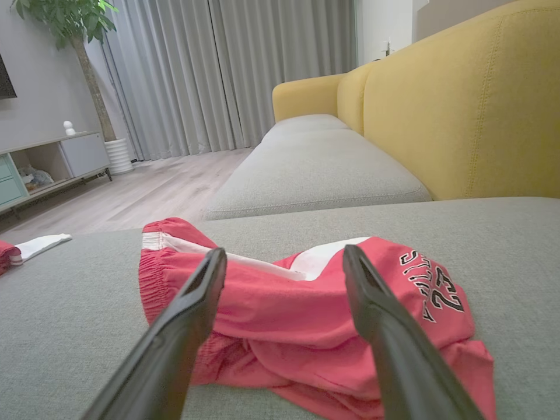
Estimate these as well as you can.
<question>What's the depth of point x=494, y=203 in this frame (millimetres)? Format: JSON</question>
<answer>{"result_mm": 434}</answer>
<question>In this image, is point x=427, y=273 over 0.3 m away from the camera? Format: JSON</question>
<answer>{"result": false}</answer>
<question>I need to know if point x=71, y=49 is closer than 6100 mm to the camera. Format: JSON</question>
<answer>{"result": true}</answer>
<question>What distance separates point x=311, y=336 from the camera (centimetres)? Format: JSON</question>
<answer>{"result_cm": 17.6}</answer>
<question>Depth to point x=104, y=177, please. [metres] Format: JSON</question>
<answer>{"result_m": 3.239}</answer>
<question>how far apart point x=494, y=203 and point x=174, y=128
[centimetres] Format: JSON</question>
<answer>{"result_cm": 397.2}</answer>
